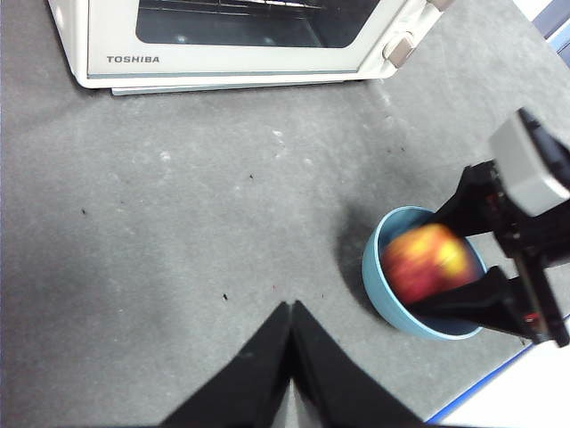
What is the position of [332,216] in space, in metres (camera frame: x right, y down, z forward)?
(0.042, 0.002, 0.408)

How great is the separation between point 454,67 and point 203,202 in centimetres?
52.6

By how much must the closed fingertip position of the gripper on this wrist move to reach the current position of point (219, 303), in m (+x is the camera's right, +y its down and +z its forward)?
(-0.057, 0.040, 0.194)

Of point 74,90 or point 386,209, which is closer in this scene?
point 74,90

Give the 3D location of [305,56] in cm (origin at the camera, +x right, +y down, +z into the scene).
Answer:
(1.4, -16.3, 41.9)

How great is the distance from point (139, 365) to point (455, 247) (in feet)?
0.86

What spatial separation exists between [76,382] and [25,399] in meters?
0.03

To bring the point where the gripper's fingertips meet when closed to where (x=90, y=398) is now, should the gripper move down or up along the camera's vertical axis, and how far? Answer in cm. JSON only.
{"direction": "down", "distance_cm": 8.5}

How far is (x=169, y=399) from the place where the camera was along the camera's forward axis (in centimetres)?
27.1

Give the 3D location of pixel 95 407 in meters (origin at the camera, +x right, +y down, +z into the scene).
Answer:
(-0.122, 0.120, 0.253)

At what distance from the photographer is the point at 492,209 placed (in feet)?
1.04

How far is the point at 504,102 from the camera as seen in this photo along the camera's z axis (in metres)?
0.69

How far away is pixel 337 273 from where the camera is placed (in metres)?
0.38

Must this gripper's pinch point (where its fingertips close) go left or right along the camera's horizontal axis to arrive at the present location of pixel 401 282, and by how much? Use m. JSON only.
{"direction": "right", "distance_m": 0.091}

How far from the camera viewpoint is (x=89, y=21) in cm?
28.2

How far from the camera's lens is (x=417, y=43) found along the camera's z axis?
1.527ft

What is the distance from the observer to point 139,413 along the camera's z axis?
0.26m

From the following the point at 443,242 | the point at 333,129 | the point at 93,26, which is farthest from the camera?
the point at 333,129

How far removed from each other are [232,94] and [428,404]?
354 mm

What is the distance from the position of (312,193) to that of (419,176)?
161 mm

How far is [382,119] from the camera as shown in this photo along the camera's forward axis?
522 millimetres

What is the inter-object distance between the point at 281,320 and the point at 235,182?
0.28m

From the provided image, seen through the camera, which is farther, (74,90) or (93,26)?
(74,90)

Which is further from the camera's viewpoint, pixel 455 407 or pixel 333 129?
pixel 333 129

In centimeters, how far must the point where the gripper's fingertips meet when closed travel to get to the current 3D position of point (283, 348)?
2.5

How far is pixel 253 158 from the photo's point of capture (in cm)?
40.3

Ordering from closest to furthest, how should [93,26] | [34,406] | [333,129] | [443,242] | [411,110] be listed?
[34,406] < [93,26] < [443,242] < [333,129] < [411,110]
